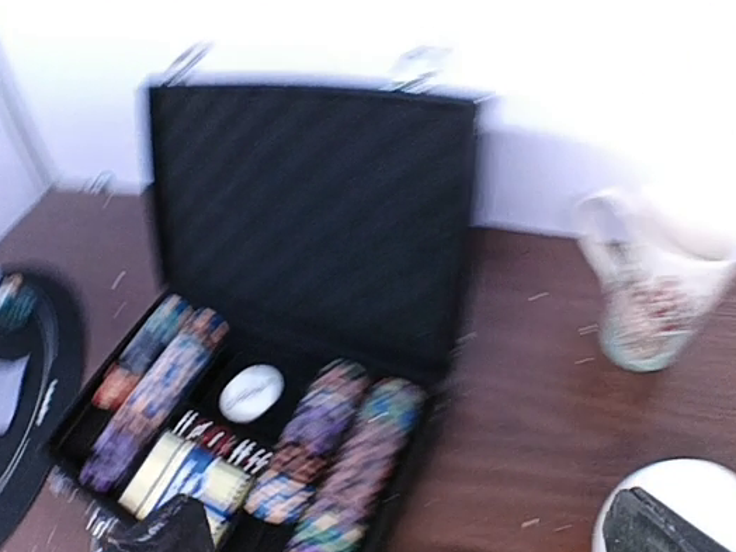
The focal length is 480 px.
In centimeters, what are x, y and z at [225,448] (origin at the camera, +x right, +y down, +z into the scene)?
(-11.1, 13.3, 34.3)

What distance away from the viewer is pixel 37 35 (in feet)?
1.795

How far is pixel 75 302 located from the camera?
1.684ft

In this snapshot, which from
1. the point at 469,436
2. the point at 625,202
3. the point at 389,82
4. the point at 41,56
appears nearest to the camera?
the point at 625,202

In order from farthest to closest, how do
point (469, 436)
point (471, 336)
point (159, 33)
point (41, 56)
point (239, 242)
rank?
1. point (41, 56)
2. point (159, 33)
3. point (471, 336)
4. point (239, 242)
5. point (469, 436)

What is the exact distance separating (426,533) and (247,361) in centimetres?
21.1

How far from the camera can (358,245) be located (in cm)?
34.0

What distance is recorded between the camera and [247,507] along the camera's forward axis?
28.6 centimetres

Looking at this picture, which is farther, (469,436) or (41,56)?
(41,56)

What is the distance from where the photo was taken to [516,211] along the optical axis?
50.6 cm

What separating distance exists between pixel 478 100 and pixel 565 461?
0.857 ft

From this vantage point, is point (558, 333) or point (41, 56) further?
point (41, 56)

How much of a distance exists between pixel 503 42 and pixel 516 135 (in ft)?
0.318

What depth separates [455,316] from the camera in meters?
0.332

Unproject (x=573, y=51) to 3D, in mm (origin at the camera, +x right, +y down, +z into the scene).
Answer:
(181, -202, 366)

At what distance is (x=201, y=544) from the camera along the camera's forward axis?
0.308ft

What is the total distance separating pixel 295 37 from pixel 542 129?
0.882 ft

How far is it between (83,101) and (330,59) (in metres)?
0.434

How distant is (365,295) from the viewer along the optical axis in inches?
13.98

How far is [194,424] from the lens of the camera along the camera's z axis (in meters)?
0.363

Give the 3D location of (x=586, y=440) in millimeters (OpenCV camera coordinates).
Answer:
(166, 127, 324)

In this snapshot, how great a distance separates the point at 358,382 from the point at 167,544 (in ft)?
0.897
